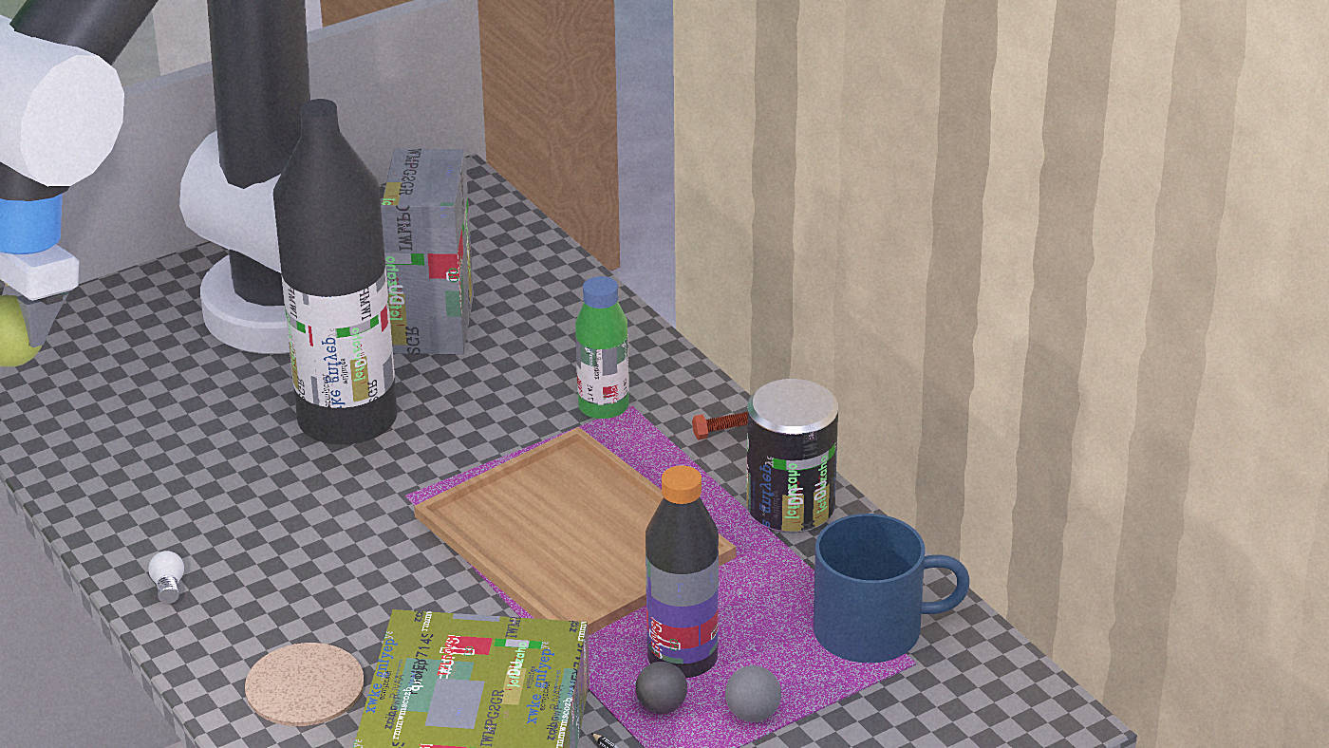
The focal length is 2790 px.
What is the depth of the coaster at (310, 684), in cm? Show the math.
Physical size ≈ 9.1 cm
Edge pixels: (245, 684), (363, 684)
Size in pixels = 363 − 245 = 118 px
Distance = focal length × physical size ÷ size in pixels = 2790 × 9.1 ÷ 118 = 215.2 cm
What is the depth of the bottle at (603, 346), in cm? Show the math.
Physical size ≈ 4.4 cm
Edge pixels: (577, 348), (628, 346)
Size in pixels = √((628 − 577)² + (348 − 346)²) = 51 px
Distance = focal length × physical size ÷ size in pixels = 2790 × 4.4 ÷ 51 = 240.7 cm
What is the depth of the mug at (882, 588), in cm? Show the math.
Physical size ≈ 12.4 cm
Edge pixels: (815, 586), (967, 591)
Size in pixels = √((967 − 815)² + (591 − 586)²) = 152 px
Distance = focal length × physical size ÷ size in pixels = 2790 × 12.4 ÷ 152 = 227.6 cm
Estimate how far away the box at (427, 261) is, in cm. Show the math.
Physical size ≈ 18.4 cm
Edge pixels: (421, 149), (433, 353)
Size in pixels = √((433 − 421)² + (353 − 149)²) = 204 px
Distance = focal length × physical size ÷ size in pixels = 2790 × 18.4 ÷ 204 = 251.6 cm
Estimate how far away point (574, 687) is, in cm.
207.1
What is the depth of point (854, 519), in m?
2.201
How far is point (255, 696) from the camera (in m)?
2.154
